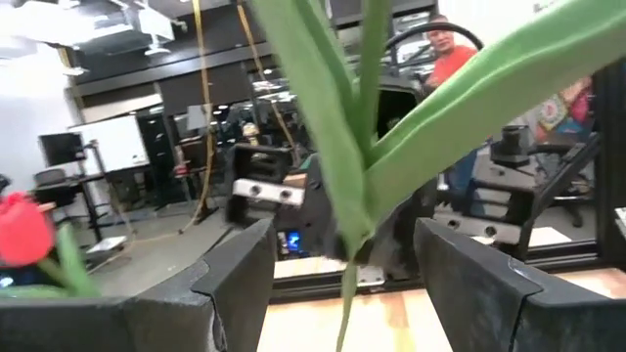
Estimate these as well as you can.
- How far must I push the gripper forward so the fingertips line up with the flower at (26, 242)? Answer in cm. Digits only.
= 9.7
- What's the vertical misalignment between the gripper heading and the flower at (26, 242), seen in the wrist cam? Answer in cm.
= down 6.3
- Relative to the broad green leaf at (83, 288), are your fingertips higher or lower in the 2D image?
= higher
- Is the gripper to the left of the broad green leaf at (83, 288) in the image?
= no
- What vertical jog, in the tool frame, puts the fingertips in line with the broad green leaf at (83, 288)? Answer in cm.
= down 11.6
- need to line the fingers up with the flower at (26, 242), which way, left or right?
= left
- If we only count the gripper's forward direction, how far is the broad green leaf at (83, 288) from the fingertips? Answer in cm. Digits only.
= 11.2
